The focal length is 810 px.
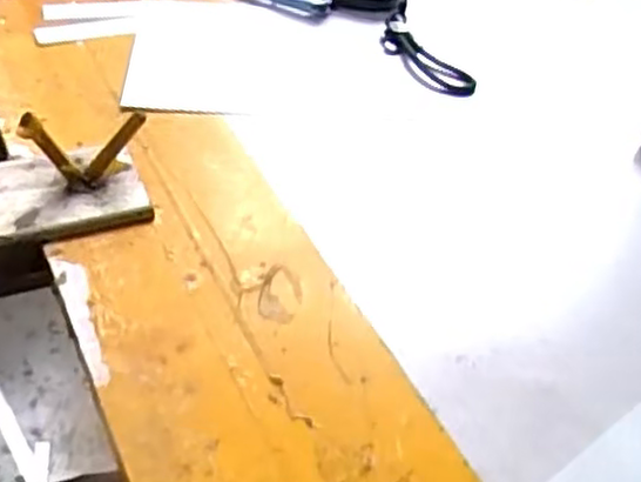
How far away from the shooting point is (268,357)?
320 mm

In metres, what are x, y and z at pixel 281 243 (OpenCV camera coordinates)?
(-0.018, 0.001, 0.365)

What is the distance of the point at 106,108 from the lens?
1.403 ft

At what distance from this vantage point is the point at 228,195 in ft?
1.27

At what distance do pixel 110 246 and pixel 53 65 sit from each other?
160 mm

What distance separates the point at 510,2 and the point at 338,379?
387 mm

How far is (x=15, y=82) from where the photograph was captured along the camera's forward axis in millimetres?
439

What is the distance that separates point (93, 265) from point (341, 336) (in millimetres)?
112

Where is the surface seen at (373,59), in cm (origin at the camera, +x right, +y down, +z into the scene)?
(3.3, -11.6, 51.0)

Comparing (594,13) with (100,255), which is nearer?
(100,255)

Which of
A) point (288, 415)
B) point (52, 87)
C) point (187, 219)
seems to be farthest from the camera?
point (52, 87)

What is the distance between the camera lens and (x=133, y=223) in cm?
36.7

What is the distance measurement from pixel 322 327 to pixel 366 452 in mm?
57

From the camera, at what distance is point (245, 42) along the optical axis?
20.84 inches

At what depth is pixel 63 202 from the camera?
0.37 metres

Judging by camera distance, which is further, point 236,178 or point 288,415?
point 236,178

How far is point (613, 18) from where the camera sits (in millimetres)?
588

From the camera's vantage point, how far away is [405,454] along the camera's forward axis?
0.30 meters

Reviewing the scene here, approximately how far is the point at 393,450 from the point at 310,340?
56mm

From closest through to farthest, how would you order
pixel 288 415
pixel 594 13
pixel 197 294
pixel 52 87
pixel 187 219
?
1. pixel 288 415
2. pixel 197 294
3. pixel 187 219
4. pixel 52 87
5. pixel 594 13

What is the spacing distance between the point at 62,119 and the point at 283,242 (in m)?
0.15

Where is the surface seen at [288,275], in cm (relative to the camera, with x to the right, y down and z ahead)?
(-1.5, 1.5, 35.2)

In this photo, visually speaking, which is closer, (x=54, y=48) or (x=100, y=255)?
(x=100, y=255)
